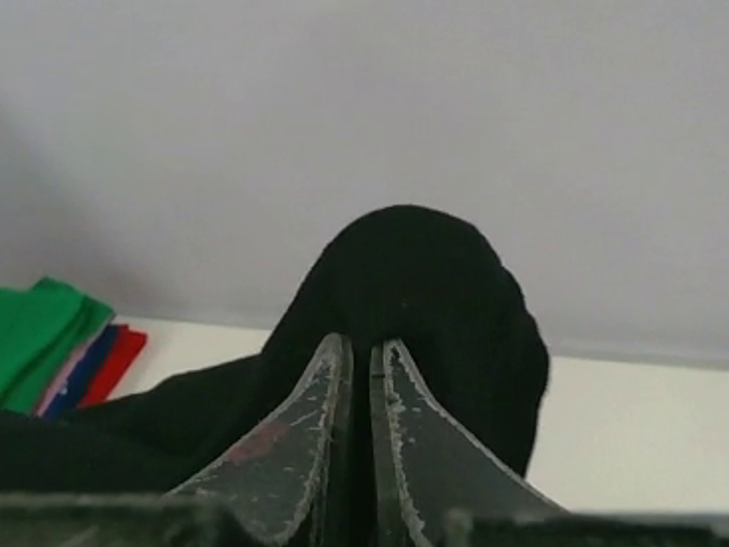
Q1. what's the real distance the point at (128,189) to the red t-shirt at pixel (120,359)
A. 15.8 inches B. 61.5 inches C. 8.0 inches D. 31.2 inches
A1. C

Q2. what's the real distance the point at (304,219) to the point at (245,225)
A. 12.4 inches B. 7.7 inches C. 4.8 inches D. 3.0 inches
A2. D

Q3. what's the real distance the point at (247,295) to the point at (634,168)
A. 35.6 inches B. 19.3 inches
A3. B

Q4. what's the real distance the point at (688,458) to the point at (364,50)
A. 42.4 inches B. 19.8 inches
A4. B

Q5. Determine whether the point at (128,189) or the point at (364,50) is closer to the camera.
A. the point at (128,189) B. the point at (364,50)
A5. B

